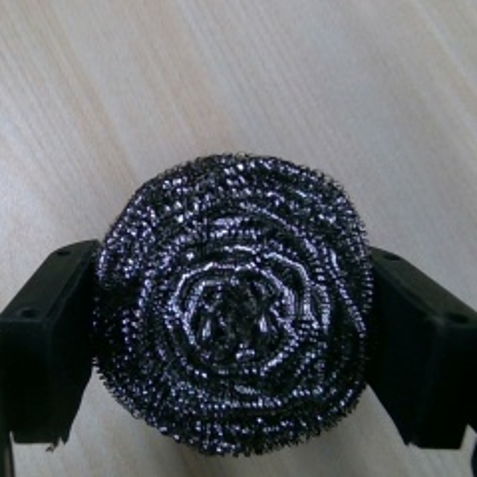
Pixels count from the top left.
How wide should I open the fingers to get around the round steel wool scourer at 235,271, in m?
0.045 meters
